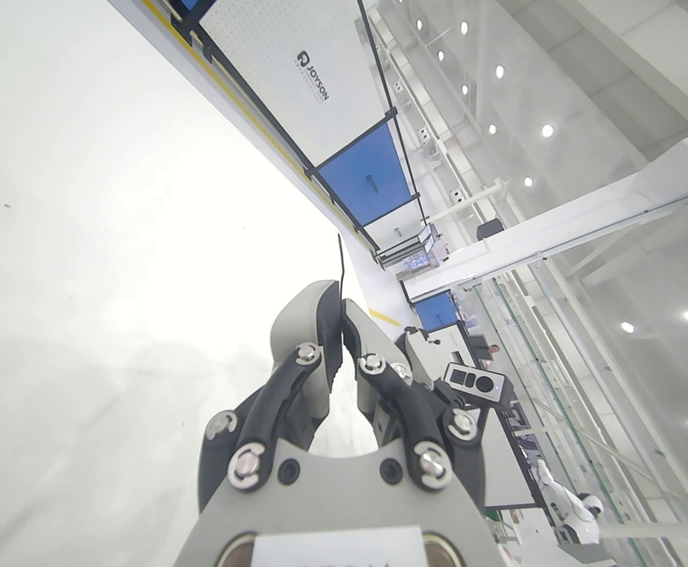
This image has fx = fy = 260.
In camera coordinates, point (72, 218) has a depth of 6.2 in.
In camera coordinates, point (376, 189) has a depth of 119.8 in.
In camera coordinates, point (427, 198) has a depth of 210.4 in.
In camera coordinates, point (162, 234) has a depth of 8.4 in.
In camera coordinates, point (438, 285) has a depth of 169.7 in.
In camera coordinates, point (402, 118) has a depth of 214.7 in.
